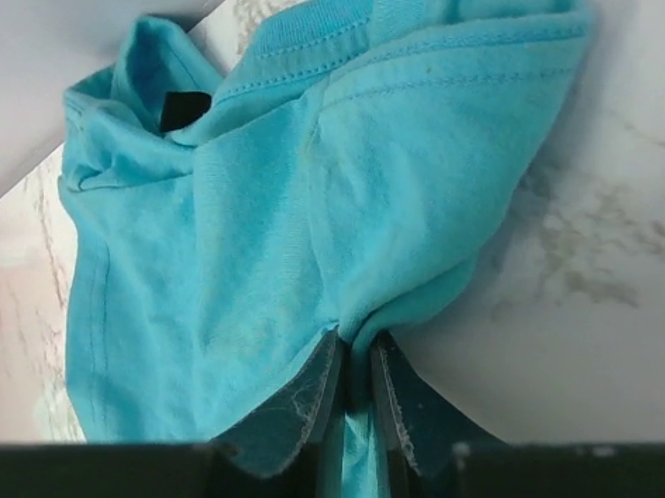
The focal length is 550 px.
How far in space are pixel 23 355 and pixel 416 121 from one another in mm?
411

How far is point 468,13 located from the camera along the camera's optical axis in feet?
0.41

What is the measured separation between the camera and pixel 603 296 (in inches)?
4.28

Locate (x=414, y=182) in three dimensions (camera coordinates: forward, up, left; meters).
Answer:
(0.120, 0.015, -0.018)

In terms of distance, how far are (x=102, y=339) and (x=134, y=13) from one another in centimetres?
13.0

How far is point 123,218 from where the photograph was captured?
0.22 meters

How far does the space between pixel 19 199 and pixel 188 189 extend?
286 millimetres

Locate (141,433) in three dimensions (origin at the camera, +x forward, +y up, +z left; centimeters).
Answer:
(22.0, -7.4, 7.6)

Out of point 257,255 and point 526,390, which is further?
point 257,255

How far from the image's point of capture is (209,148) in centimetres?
17.5

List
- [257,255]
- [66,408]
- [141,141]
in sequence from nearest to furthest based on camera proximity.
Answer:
[257,255] → [141,141] → [66,408]

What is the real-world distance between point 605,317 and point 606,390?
1.5 centimetres

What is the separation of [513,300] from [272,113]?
0.294 ft

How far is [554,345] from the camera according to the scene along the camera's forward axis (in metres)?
0.12

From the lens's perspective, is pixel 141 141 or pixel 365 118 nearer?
pixel 365 118

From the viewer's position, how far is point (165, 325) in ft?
0.69

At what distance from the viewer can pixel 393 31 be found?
0.14m

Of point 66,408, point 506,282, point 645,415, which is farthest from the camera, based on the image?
point 66,408

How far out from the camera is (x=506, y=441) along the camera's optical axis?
74 millimetres

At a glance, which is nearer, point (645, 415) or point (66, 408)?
point (645, 415)

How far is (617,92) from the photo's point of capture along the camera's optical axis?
10.7 centimetres

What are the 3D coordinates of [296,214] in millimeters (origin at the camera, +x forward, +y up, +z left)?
(158, 10, 10)

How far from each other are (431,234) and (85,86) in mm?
196
